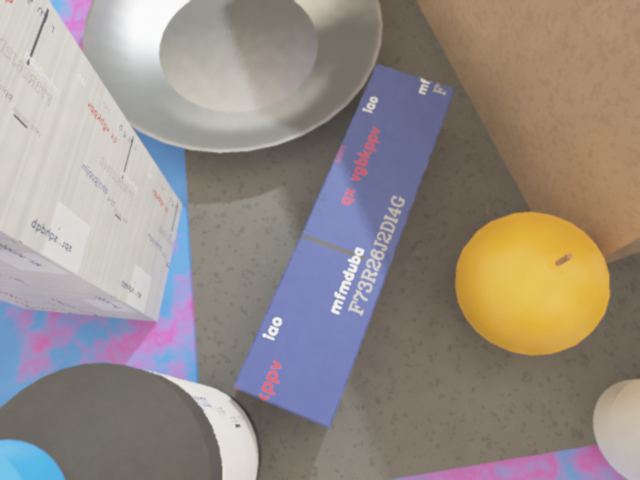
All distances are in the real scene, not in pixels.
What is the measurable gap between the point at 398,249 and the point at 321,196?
6.0cm

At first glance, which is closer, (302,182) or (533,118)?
(533,118)

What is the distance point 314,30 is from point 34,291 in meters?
0.23

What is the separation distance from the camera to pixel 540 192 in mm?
263

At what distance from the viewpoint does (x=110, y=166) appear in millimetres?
190

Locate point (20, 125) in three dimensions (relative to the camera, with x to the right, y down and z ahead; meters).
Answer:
(-0.084, -0.032, 0.135)

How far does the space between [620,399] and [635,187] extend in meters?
0.10

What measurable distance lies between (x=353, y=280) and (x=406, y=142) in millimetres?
79

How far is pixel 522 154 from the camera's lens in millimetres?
268

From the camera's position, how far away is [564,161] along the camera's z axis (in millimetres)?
236

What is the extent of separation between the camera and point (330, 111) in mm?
273

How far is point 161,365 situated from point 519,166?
22.4 cm

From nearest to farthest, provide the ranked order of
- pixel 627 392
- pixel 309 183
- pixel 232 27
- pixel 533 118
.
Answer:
pixel 627 392 → pixel 533 118 → pixel 309 183 → pixel 232 27

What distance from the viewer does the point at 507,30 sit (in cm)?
24.6

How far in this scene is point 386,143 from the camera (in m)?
0.25

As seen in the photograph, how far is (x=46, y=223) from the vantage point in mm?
151

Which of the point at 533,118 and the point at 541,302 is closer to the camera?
the point at 541,302

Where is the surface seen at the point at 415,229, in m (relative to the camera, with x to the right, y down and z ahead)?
(0.054, -0.006, 0.274)

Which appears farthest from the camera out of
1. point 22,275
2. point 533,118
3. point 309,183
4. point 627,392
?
point 309,183

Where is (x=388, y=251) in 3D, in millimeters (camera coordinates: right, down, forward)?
(32, 5, 228)

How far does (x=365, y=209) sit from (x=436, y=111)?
0.225ft

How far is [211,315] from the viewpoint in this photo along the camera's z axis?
0.843ft
